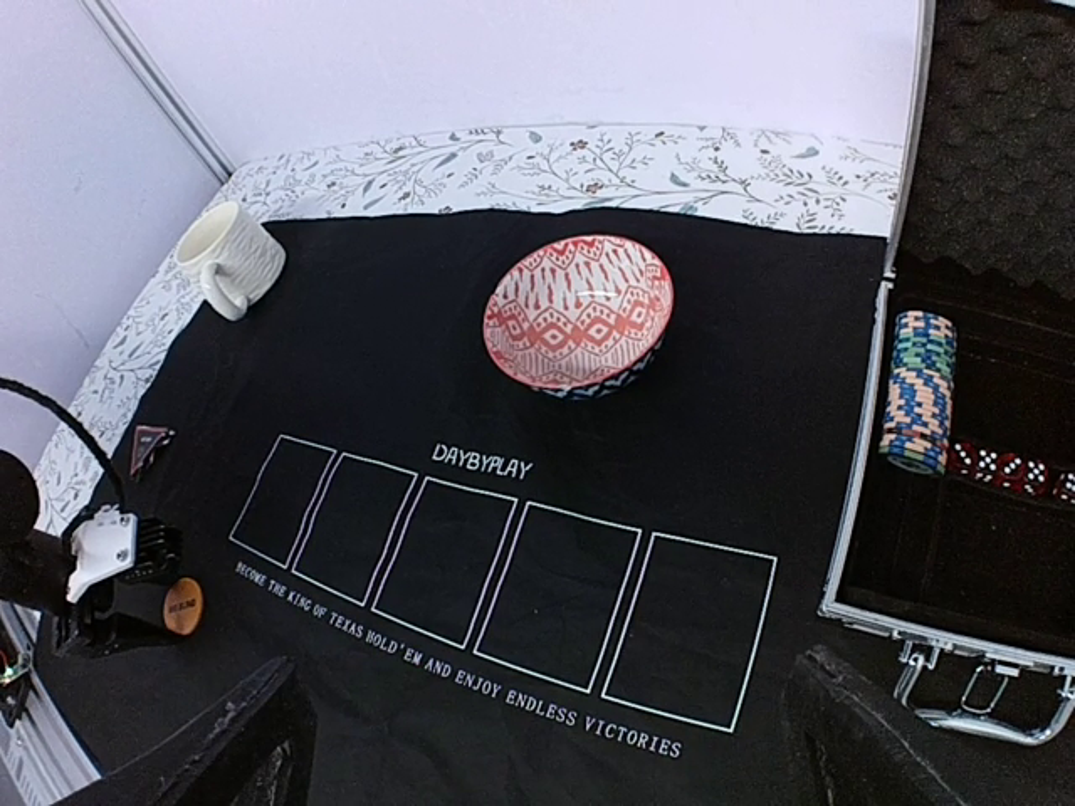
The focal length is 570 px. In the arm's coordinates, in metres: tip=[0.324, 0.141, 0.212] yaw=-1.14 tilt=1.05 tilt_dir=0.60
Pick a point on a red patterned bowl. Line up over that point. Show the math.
Red patterned bowl: at (576, 318)
Where the gripper would land: (663, 713)
Gap right in the picture ≈ -0.029 m
Gap up in the picture ≈ 0.251 m
Picture right, in the arm's axes = (cos(yaw), sin(yaw)) = (cos(-1.14), sin(-1.14)) = (0.418, -0.909)
Picture up, in the arm's axes = (-sin(yaw), cos(yaw)) = (0.909, 0.418)
Move = gap right × picture right + gap up × picture up = -0.029 × (0.418, -0.909) + 0.251 × (0.909, 0.418) = (0.216, 0.131) m
Target = tip + move = (0.324, 0.141) + (0.216, 0.131) = (0.540, 0.272) m
Distance to move = √(0.216² + 0.131²) = 0.253 m
Lined up before moving (within 0.02 m)? 0.253 ≥ 0.02, so no
